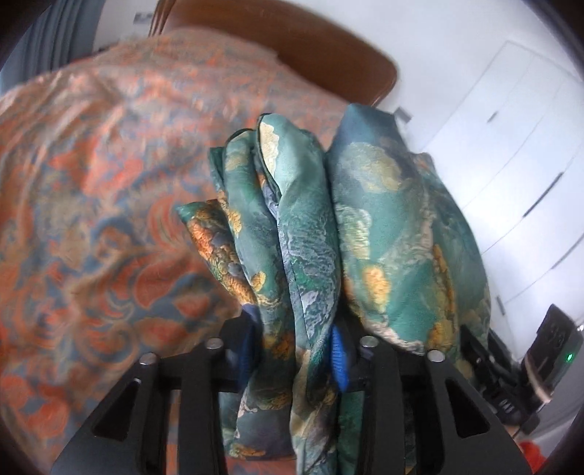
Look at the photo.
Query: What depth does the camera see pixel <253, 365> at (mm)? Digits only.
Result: 84
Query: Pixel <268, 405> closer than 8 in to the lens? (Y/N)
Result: Y
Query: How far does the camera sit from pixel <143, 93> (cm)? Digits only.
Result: 39
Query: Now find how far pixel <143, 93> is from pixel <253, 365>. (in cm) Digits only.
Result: 63
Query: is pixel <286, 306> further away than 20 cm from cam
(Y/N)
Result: N
